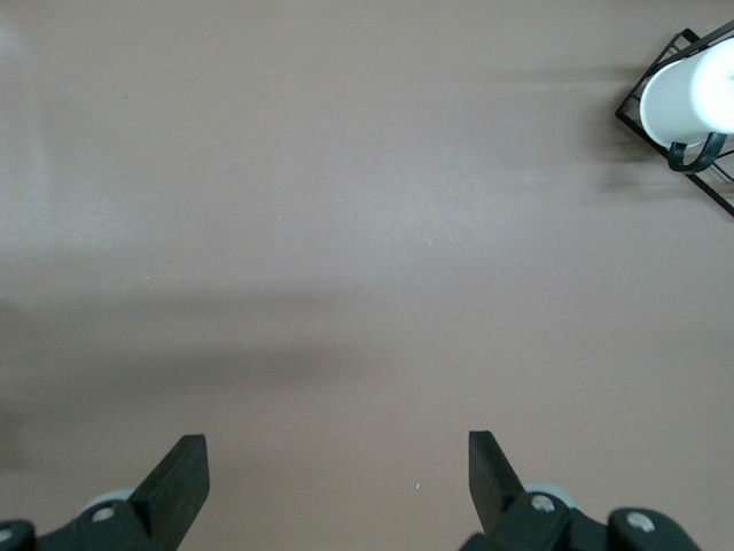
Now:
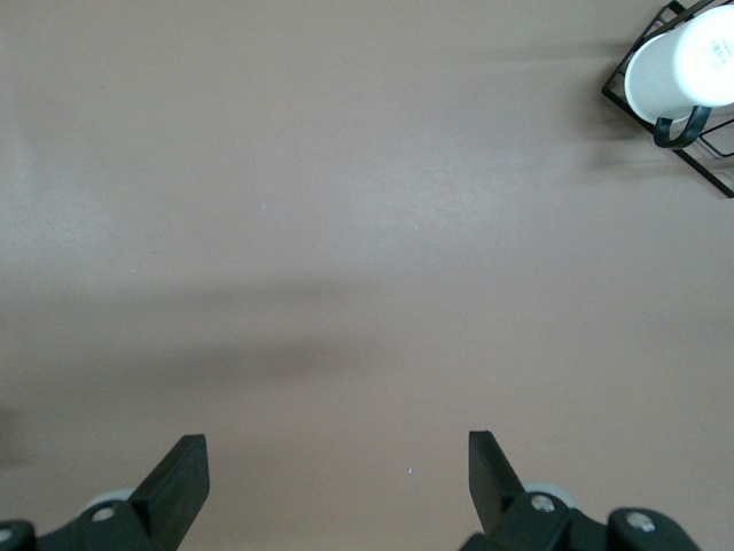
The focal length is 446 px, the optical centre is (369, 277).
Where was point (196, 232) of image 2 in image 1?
[212, 241]
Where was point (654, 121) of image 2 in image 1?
[668, 145]
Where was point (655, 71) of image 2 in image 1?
[671, 97]
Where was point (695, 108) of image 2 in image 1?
[711, 134]
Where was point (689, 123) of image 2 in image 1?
[705, 149]
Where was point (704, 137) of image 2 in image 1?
[716, 162]
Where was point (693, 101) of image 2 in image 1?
[709, 128]
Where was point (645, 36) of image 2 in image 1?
[658, 62]
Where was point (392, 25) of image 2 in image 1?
[412, 44]
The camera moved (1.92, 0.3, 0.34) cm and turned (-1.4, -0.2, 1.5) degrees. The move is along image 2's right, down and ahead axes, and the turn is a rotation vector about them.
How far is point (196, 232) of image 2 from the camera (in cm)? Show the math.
Same point in image 1: (212, 241)
Lens distortion: small
Corrected for the turn = (212, 241) rotated by (1.4, 0.2, -1.5) degrees = (212, 234)
Disparity in x = 212 - 196 = 16 px
Pixels from centre = 212 - 369 = -157 px
Depth = (focal length × move right - pixels from centre × move ahead) / disparity = (446 × 1.92 - (-157) × 0.34) / 16 = (856.32 - (-53.38)) / 16 = 909.7 / 16 = 56.9 cm
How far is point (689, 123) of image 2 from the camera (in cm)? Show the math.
Same point in image 1: (705, 149)
Lens distortion: small
Corrected for the turn = (705, 149) rotated by (1.4, 0.2, -1.5) degrees = (706, 128)
Disparity in x = 706 - 689 = 17 px
Pixels from centre = 706 - 369 = 337 px
Depth = (focal length × move right - pixels from centre × move ahead) / disparity = (446 × 1.92 - 337 × 0.34) / 17 = (856.32 - 114.58) / 17 = 741.74 / 17 = 43.6 cm
